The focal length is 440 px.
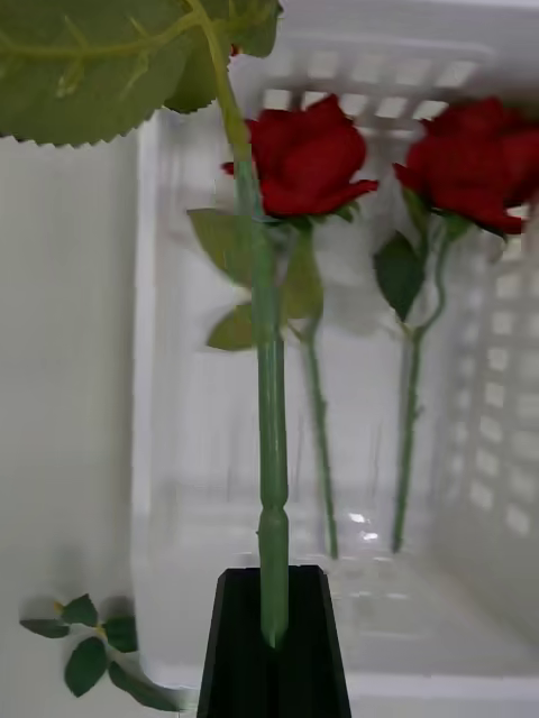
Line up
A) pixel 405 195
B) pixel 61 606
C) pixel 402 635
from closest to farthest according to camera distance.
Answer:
pixel 402 635 → pixel 405 195 → pixel 61 606

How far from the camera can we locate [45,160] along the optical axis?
1.044ft

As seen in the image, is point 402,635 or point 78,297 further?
point 78,297

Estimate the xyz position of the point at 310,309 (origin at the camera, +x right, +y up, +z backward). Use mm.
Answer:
(32, 35, -301)

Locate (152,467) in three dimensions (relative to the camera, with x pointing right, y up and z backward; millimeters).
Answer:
(-78, -75, -310)

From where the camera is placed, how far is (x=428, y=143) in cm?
27.1

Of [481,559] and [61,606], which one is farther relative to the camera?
[61,606]

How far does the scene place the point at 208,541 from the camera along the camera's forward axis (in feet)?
1.118

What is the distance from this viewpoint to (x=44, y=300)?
1.083ft

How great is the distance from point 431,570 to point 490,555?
4.8 centimetres

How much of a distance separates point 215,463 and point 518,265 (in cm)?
25.5

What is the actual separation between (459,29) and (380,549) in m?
0.337

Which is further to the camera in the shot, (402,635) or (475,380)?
(475,380)

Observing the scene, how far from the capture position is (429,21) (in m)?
0.211

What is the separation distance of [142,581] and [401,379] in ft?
0.765

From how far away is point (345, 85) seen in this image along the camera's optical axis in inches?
10.32

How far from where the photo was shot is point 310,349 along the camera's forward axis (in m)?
0.328

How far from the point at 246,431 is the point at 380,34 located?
25.8 centimetres

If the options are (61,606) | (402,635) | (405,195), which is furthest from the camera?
(61,606)

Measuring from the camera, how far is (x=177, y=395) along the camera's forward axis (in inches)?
13.09

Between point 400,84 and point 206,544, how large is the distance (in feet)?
1.115

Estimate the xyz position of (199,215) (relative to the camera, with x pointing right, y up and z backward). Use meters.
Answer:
(-0.043, 0.098, -0.297)

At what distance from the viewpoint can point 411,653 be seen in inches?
10.05
